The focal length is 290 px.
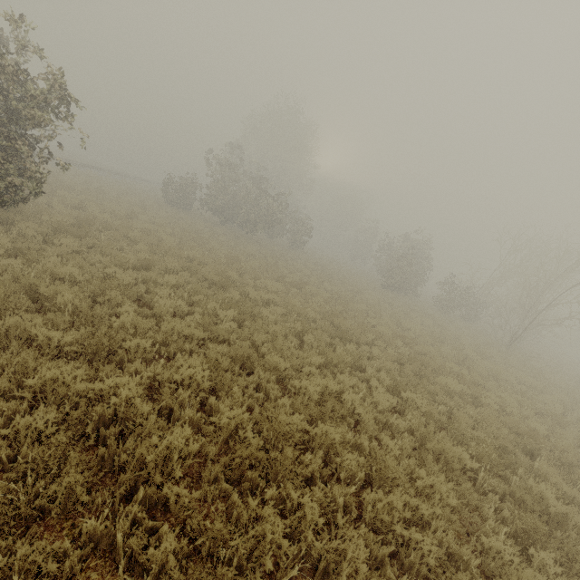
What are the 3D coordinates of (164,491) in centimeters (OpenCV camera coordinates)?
(-142, 228, 328)

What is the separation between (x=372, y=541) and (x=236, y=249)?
17626 mm

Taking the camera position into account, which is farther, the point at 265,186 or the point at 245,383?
the point at 265,186

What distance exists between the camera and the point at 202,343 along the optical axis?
22.4ft

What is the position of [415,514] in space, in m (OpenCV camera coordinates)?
(1.91, 3.41, 4.41)

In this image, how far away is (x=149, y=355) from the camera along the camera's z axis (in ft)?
19.1

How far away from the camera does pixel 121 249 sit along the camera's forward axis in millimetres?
11719

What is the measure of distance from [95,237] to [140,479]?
10680 mm

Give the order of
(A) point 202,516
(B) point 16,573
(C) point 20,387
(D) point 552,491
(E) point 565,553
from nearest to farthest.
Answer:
(B) point 16,573
(A) point 202,516
(C) point 20,387
(E) point 565,553
(D) point 552,491

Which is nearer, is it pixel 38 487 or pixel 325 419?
pixel 38 487

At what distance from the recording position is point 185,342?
709 centimetres

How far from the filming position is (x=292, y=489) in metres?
3.71

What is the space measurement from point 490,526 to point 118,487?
5642 millimetres

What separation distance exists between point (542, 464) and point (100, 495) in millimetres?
8587

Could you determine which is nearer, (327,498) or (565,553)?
(327,498)

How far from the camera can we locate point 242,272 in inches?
580

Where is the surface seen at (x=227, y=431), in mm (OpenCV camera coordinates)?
(-990, 2262, 4625)

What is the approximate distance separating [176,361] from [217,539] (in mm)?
3351

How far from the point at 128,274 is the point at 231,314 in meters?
3.19

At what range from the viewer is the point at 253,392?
5887mm

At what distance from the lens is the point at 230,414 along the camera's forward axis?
177 inches

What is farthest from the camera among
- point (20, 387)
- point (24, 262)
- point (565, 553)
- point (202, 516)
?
point (24, 262)

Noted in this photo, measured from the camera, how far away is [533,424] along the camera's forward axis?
891cm
